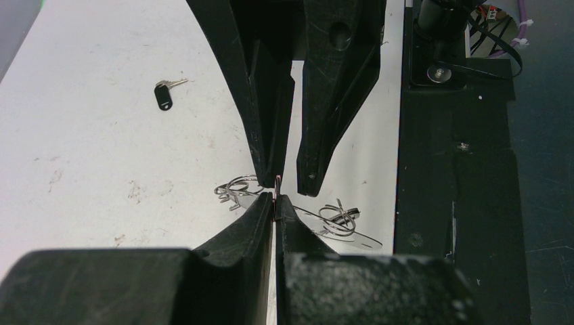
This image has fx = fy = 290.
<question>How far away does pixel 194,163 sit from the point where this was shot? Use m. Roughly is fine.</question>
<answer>0.41 m.</answer>
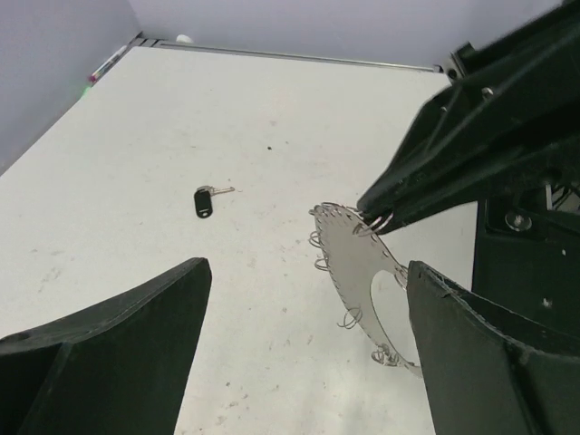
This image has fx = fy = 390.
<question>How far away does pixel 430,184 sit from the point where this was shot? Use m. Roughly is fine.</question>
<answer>0.18 m.</answer>
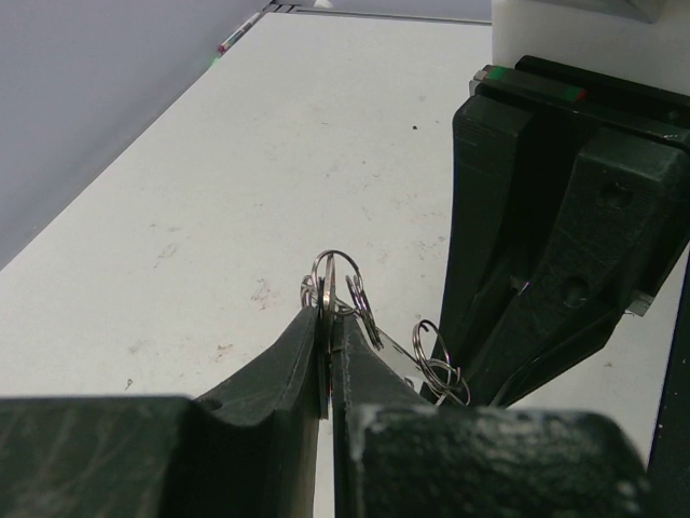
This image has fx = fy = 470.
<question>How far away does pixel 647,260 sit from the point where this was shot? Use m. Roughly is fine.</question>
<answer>0.15 m.</answer>
